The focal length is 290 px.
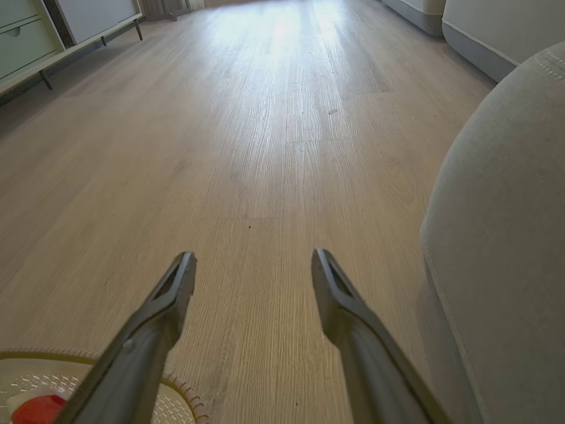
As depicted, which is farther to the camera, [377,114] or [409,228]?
[377,114]

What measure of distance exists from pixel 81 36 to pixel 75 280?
1559mm

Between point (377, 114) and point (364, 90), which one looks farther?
point (364, 90)

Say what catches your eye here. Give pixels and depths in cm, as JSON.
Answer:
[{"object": "seat", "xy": [534, 236], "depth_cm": 20.8}]

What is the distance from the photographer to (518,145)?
23.1 centimetres

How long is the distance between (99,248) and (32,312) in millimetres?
164

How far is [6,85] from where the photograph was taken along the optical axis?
1.027 meters

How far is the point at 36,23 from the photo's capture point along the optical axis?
3.882 feet

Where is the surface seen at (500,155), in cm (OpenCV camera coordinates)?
(17.3, -4.5, 24.8)

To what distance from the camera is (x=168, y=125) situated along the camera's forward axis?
0.995m

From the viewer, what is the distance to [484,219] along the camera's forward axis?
260 millimetres

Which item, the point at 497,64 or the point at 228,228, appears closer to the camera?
the point at 228,228

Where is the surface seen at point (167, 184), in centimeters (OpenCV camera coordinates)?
(-29.9, -7.1, 73.2)

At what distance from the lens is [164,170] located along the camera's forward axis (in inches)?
30.76

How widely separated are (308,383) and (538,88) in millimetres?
384

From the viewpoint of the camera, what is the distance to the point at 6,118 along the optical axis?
1.233 m

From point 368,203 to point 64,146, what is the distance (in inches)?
40.41

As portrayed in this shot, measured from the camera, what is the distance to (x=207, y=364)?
404 millimetres
